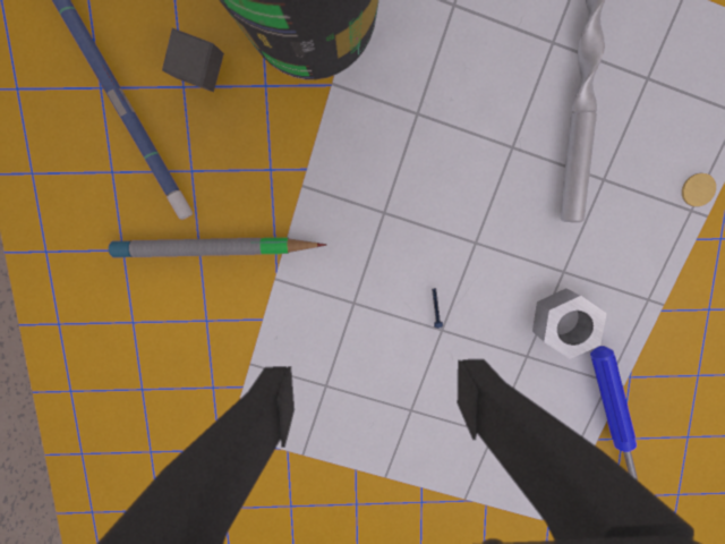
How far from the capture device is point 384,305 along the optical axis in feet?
0.830

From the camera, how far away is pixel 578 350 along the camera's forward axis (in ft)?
0.799

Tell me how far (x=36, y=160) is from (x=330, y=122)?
15.7cm

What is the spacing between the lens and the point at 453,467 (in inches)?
10.93

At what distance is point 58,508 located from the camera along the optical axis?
0.278m

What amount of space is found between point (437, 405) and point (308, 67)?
7.91 inches

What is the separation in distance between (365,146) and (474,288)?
10.1 centimetres

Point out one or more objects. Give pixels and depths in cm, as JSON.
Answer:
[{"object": "cube", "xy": [193, 60], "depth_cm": 20.4}, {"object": "coin", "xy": [699, 189], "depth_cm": 24.0}, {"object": "pen", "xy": [209, 247], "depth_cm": 23.4}, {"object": "bolt", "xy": [436, 309], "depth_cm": 25.1}, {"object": "nut", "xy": [579, 333], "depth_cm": 25.1}, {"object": "screwdriver", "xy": [614, 402], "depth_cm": 25.6}]

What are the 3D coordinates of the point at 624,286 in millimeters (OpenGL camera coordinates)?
(153, -8, -254)

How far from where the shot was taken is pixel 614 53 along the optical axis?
0.226 m

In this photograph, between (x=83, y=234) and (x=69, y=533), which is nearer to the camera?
(x=83, y=234)

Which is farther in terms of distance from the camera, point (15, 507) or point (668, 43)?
point (15, 507)

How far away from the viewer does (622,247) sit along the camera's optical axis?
249 mm

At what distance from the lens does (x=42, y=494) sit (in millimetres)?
638

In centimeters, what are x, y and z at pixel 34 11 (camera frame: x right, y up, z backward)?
(-16.3, 12.9, -21.6)

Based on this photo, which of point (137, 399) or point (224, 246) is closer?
point (224, 246)

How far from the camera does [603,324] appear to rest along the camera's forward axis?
241 millimetres

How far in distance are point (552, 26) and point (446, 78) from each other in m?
0.059
